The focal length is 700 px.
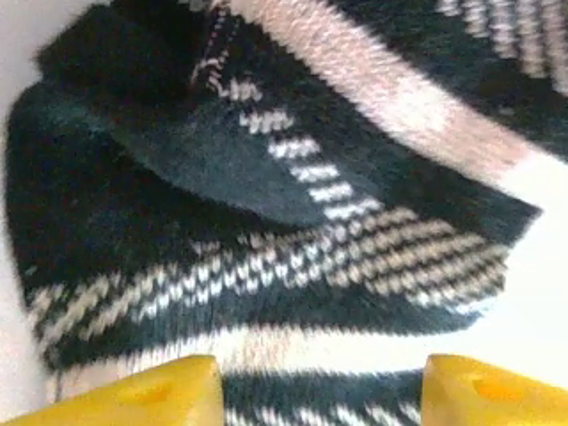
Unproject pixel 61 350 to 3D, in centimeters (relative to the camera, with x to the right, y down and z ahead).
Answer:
(-3.9, 2.4, 12.6)

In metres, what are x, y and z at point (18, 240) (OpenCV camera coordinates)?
(-0.043, 0.004, 0.116)

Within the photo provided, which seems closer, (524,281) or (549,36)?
(549,36)

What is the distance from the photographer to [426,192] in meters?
0.14

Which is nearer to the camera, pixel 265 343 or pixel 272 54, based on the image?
pixel 272 54

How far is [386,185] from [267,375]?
1.79 inches

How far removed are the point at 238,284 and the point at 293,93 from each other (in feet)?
0.13

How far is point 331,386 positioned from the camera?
0.15 meters

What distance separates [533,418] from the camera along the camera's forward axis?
74 mm

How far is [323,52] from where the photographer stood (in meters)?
0.12

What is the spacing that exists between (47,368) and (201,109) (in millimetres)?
57

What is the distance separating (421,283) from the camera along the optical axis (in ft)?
0.47

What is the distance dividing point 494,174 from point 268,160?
0.168 feet

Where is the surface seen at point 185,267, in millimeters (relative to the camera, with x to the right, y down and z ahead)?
(-17, 9, 127)

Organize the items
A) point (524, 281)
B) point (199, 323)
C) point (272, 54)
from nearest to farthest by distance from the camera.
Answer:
point (272, 54)
point (199, 323)
point (524, 281)

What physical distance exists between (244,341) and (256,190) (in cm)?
3.5

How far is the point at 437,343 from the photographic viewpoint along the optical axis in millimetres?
156

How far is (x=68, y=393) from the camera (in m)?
0.13

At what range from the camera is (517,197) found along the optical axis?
147 millimetres

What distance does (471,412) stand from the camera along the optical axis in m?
0.07

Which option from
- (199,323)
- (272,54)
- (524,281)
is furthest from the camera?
(524,281)

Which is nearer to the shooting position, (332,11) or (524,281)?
(332,11)

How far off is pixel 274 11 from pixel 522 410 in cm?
6.8
